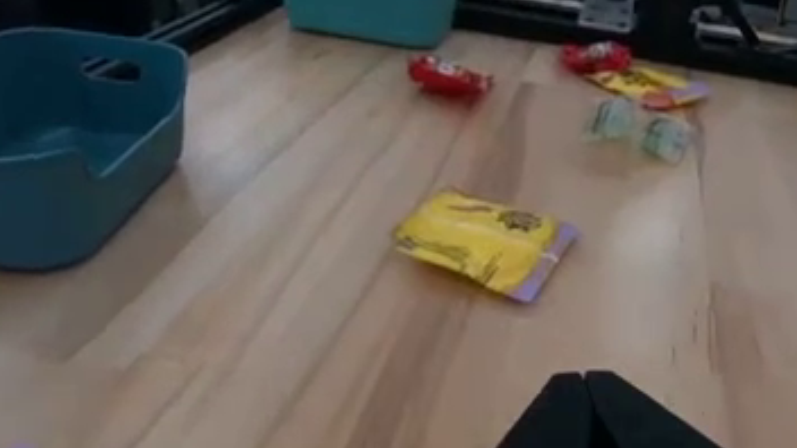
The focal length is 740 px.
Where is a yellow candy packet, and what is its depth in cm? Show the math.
Pixel: (487, 240)
Endpoints: (415, 211), (554, 267)
Size in pixels = sqrt((554 - 415)**2 + (267 - 211)**2) = 150 px
Physical size ~ 7.6 cm
Distance = focal length * physical size / size in pixels = 740 * 7.6 / 150 = 37.5 cm
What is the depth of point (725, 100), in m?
0.621
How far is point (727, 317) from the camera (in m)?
0.355
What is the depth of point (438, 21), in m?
0.631
